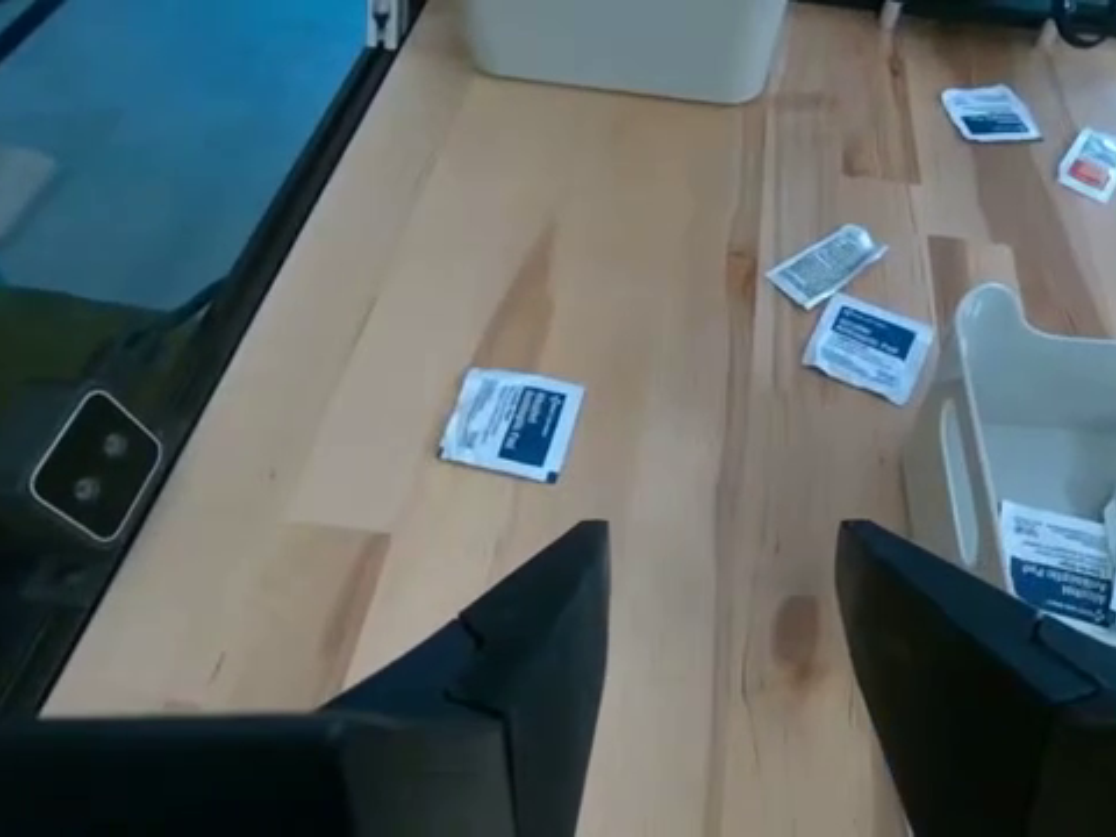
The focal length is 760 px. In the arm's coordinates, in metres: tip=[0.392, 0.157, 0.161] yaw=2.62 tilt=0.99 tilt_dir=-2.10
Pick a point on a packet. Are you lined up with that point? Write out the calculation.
Packet: at (512, 421)
Spot straight below the gripper: (692, 778)
Gap right in the image ~ -0.072 m
Gap up in the image ~ 0.135 m
Image right, in the arm's axes = (cos(yaw), sin(yaw)) = (cos(2.62), sin(2.62)) = (-0.867, 0.498)
Image up, in the arm's axes = (-sin(yaw), cos(yaw)) = (-0.498, -0.867)
Move = gap right * image right + gap up * image up = -0.072 * (-0.867, 0.498) + 0.135 * (-0.498, -0.867) = (-0.005, -0.153) m
New position = tip + move = (0.392, 0.157) + (-0.005, -0.153) = (0.387, 0.004) m
Distance to move = sqrt((-0.005)**2 + (-0.153)**2) = 0.153 m
Lined up (within 0.02 m)? 0.153 >= 0.02, so no
